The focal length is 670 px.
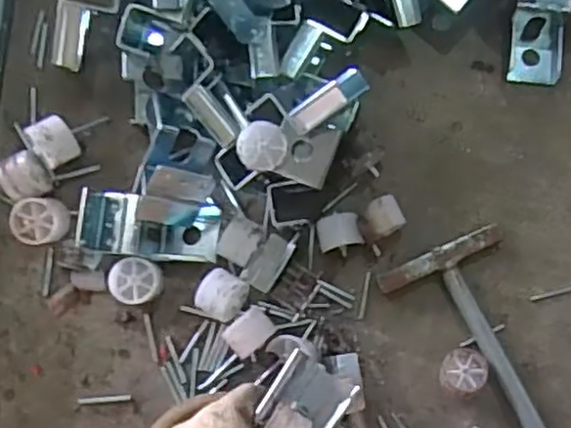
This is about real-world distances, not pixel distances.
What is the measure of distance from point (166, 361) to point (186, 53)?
0.235m

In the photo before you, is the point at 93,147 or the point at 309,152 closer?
the point at 309,152

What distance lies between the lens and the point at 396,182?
543 millimetres

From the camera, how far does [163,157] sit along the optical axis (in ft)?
1.710

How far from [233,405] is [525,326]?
243 mm

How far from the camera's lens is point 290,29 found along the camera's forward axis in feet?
1.731

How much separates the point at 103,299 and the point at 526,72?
1.266 ft

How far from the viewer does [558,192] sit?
52.7 centimetres

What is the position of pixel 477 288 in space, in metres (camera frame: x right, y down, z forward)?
(0.153, 0.060, 0.514)

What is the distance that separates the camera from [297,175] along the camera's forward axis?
0.500 metres

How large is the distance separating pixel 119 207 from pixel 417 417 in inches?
10.85

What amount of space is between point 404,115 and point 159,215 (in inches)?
8.52

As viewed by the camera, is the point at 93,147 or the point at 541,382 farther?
the point at 93,147

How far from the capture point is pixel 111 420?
1.734ft

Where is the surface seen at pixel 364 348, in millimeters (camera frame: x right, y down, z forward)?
(62, 106, 519)

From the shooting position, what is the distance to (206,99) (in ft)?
1.699

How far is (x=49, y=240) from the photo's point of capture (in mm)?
536

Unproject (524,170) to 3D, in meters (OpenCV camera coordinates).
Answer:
(0.198, -0.037, 0.531)

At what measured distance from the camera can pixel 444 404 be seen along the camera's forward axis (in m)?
0.502

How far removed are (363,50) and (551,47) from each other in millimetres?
160
